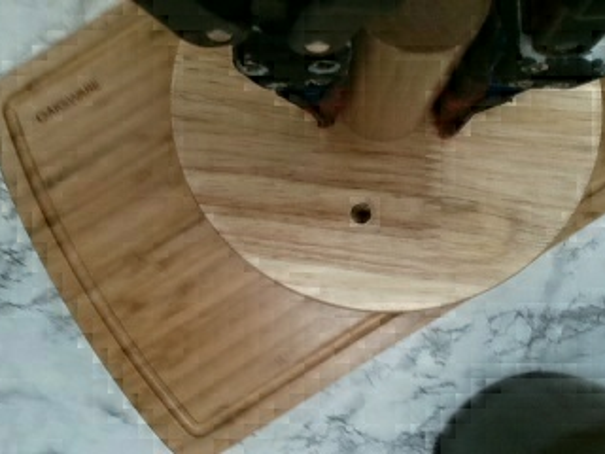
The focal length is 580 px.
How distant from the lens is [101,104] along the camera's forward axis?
397 millimetres

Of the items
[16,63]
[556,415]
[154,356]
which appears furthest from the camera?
[16,63]

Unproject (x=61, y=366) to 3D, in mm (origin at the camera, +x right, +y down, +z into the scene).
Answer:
(-169, 97, 404)

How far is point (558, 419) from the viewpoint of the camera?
0.312 metres

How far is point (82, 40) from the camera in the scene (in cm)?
40.3

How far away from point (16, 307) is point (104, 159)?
0.124 meters

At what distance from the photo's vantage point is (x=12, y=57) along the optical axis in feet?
1.369

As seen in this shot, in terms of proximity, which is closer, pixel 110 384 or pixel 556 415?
pixel 556 415

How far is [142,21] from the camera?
40.3 cm

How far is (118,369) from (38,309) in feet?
0.247

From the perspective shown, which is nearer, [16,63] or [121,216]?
[121,216]

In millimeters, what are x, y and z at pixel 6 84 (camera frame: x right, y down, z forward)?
(-206, -100, 399)

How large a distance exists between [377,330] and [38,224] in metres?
0.240

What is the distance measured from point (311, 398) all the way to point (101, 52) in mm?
282

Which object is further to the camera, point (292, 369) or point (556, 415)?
point (292, 369)

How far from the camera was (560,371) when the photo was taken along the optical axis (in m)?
0.412

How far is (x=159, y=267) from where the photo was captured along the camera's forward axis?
1.280 feet

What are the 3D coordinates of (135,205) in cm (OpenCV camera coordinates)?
(-11.3, -1.5, 39.1)

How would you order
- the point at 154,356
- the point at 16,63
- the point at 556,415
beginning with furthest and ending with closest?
the point at 16,63
the point at 154,356
the point at 556,415

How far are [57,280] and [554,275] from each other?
342mm

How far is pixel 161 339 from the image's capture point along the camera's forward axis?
15.30 inches

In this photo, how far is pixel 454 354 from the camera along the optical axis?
41.0cm

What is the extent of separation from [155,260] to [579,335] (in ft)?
0.970
